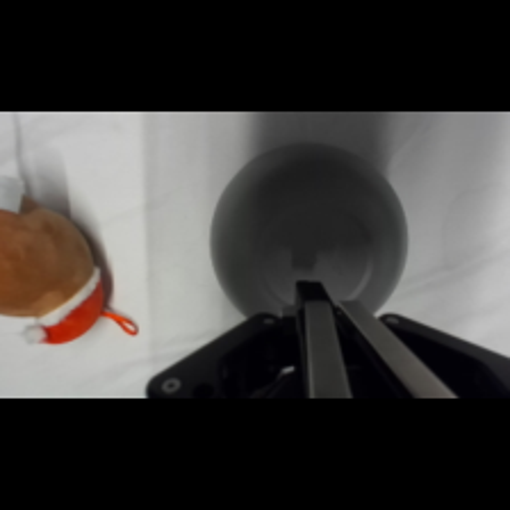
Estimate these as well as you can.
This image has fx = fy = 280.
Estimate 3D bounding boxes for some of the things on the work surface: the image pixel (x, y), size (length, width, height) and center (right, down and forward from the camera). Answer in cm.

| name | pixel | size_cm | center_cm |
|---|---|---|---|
| gray bowl | [306, 210] | [15.0, 12.5, 6.1] | [3.9, -2.1, 22.5] |

